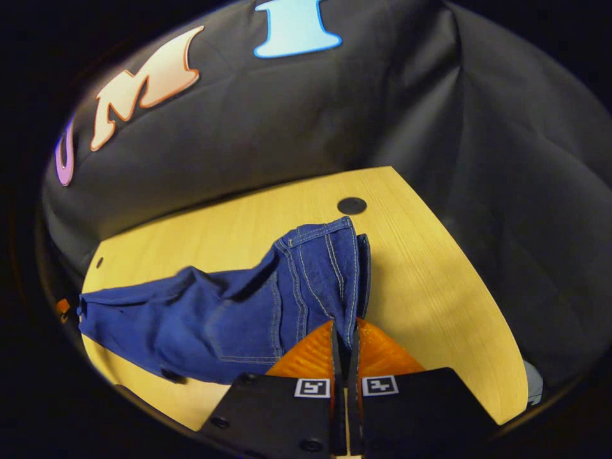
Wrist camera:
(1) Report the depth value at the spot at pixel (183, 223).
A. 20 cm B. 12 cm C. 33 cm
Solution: C.
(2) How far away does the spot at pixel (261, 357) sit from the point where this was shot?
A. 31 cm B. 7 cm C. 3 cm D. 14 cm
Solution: D.
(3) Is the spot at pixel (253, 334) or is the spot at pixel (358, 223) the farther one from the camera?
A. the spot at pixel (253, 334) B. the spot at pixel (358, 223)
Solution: B.
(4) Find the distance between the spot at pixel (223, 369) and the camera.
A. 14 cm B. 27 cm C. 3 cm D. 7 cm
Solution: A.
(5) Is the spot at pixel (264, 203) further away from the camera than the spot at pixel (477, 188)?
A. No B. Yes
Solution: A.
